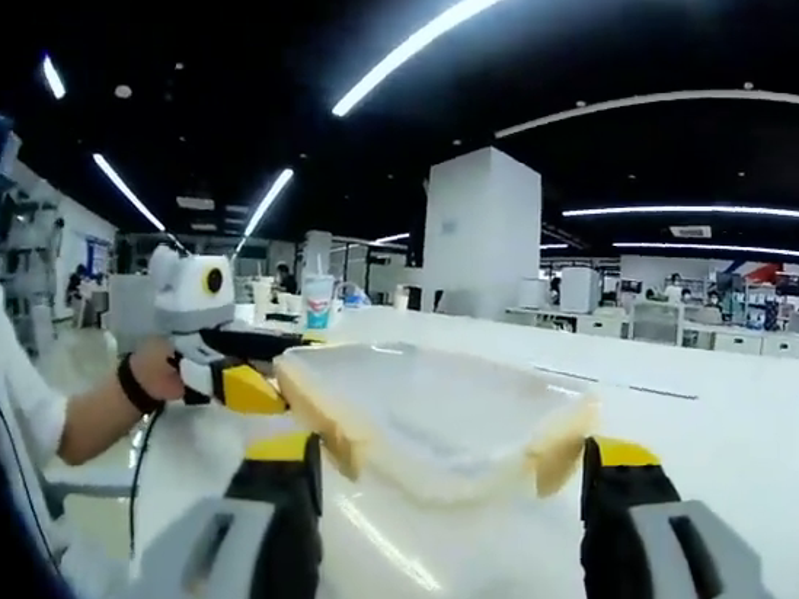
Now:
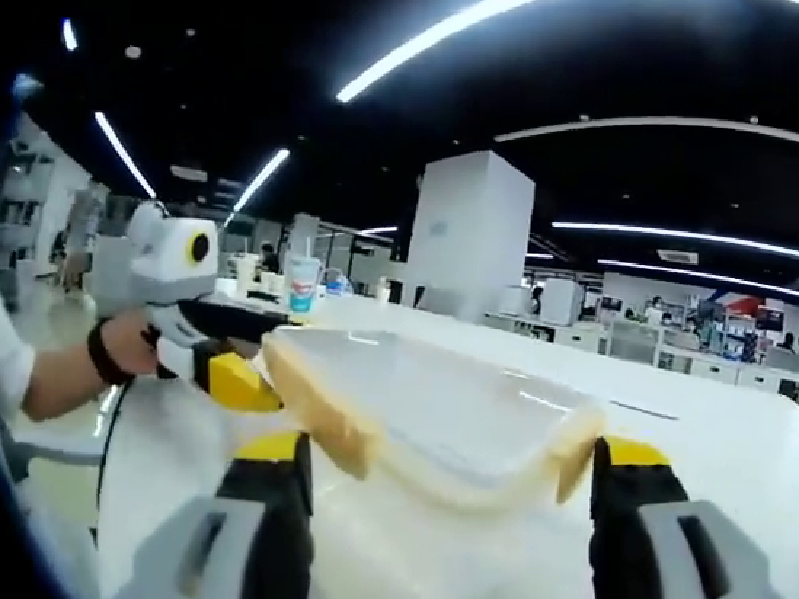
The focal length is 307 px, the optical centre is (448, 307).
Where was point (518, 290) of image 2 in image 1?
[536, 282]
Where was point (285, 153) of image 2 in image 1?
[289, 173]
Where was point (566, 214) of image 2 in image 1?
[575, 201]
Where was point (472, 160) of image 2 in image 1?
[475, 159]
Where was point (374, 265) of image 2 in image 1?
[391, 273]
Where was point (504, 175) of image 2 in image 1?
[509, 169]
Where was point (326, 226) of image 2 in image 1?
[339, 239]
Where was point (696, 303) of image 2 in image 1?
[714, 275]
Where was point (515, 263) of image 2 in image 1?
[530, 256]
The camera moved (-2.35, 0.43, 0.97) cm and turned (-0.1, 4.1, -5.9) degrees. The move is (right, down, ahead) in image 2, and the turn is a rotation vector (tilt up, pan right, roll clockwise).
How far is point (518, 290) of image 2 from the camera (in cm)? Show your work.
Match in image 1: (536, 282)
Lens distortion: small
Corrected for the turn = (536, 282) rotated by (0.1, -4.1, 5.9) degrees = (515, 290)
Shift in x = 515 - 518 = -3 px, too small to triangulate
Estimated depth ≈ 297.8 cm
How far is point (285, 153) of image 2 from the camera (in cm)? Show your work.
Match in image 1: (289, 173)
Lens distortion: too large to triangulate
Estimated depth ≈ 379.8 cm
